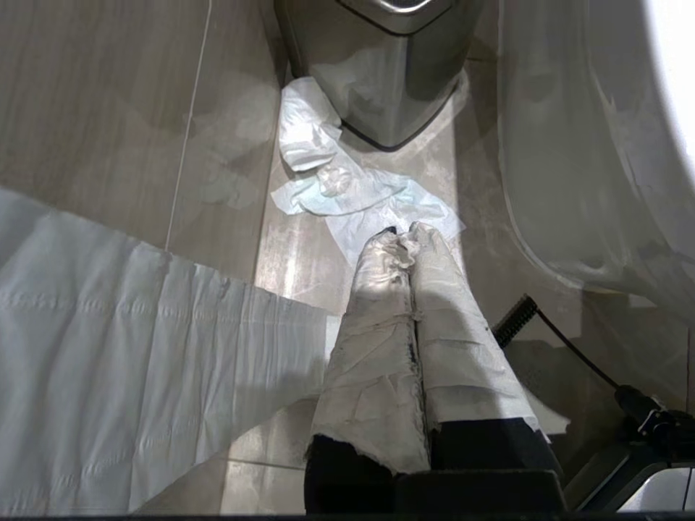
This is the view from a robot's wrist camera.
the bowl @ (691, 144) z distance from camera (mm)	249
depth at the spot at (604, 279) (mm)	613
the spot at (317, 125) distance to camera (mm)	697
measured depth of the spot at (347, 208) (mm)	695
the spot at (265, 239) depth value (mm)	695
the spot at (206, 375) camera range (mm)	265
